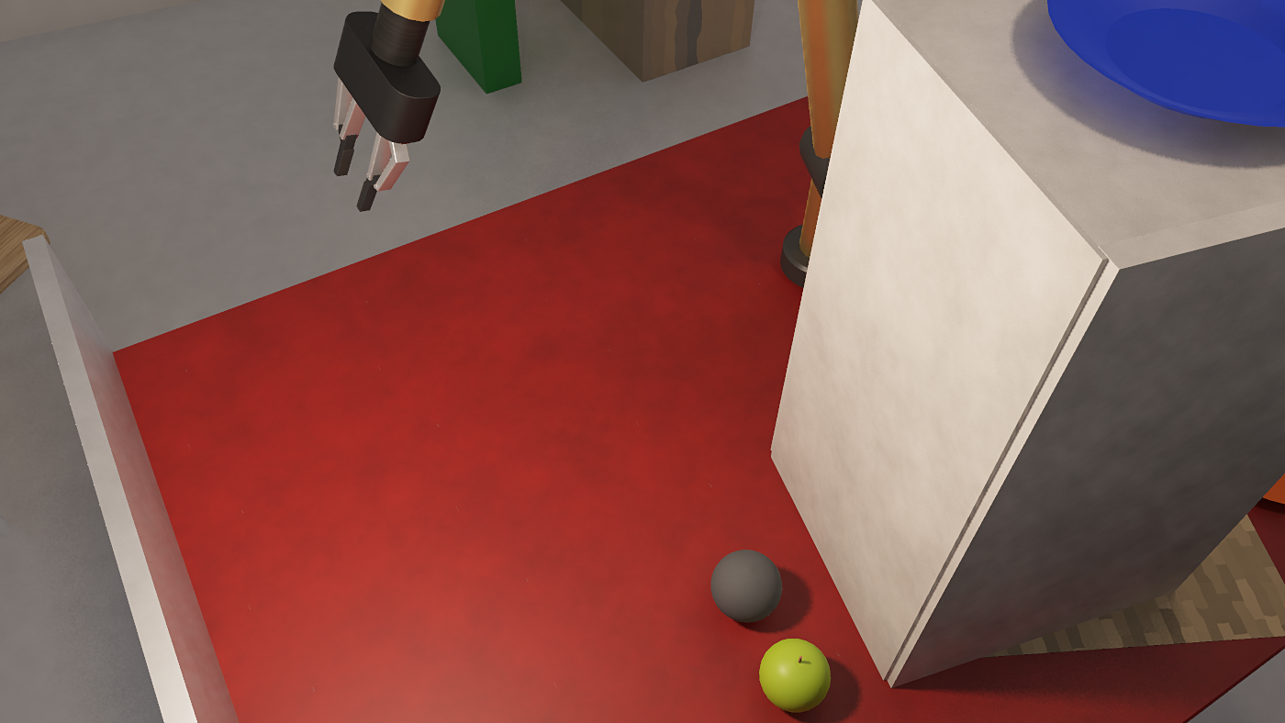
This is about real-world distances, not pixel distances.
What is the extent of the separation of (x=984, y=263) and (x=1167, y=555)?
1.460 feet

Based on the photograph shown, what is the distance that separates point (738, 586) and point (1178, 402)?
40.9 cm

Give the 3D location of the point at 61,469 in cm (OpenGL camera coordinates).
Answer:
(-120.7, -22.4, -206.8)

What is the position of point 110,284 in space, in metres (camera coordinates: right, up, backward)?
(-1.287, 0.185, -2.406)

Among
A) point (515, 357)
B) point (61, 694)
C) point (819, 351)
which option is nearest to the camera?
point (819, 351)

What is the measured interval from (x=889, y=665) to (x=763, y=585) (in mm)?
131

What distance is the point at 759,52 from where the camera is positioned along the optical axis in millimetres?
3088

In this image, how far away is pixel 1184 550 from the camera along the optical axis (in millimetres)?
881

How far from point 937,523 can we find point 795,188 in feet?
2.325

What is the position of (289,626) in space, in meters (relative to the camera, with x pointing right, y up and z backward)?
(-0.331, -0.249, -0.934)

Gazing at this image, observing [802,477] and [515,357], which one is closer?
[802,477]

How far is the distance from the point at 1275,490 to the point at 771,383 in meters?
0.532

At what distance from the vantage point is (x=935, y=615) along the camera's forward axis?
0.793 m

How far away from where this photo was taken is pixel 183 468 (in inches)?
41.09

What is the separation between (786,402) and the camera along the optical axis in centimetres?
98.1

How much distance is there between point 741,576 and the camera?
0.903 m

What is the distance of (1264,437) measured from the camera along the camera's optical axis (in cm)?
73.4

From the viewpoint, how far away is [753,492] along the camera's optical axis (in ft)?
3.404

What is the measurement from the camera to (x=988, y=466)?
646 mm

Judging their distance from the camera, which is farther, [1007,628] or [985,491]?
[1007,628]

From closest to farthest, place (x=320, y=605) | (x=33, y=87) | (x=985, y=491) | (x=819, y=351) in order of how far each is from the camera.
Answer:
(x=985, y=491) → (x=819, y=351) → (x=320, y=605) → (x=33, y=87)

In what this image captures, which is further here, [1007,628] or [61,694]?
[61,694]

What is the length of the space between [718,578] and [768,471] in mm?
174
